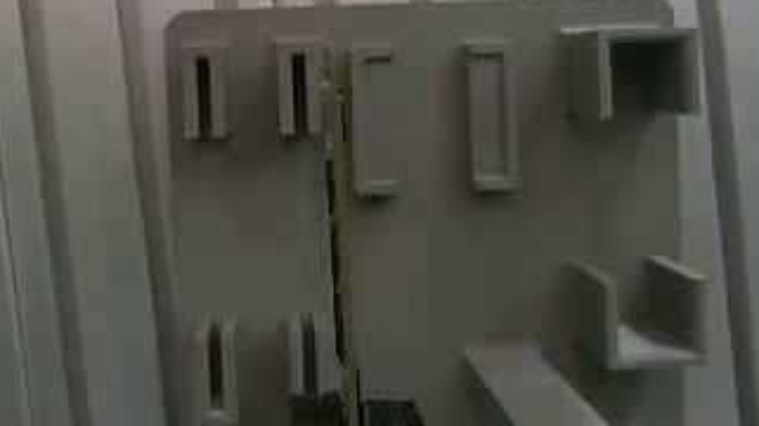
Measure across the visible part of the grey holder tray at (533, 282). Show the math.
True span ≈ 20.5 cm
Opposite edges: (173, 266), (676, 256)
Span in pixels = √((676 - 173)² + (266 - 256)²) = 503 px
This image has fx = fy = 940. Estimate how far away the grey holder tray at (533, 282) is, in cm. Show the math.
Distance from the camera = focal length × true span / span in pixels = 940 × 20.5 / 503 = 38.3 cm
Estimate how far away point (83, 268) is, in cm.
38.2
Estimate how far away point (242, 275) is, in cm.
37.6
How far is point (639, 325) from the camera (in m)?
0.371
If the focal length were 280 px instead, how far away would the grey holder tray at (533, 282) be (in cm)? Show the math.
Distance from the camera = focal length × true span / span in pixels = 280 × 20.5 / 503 = 11.4 cm
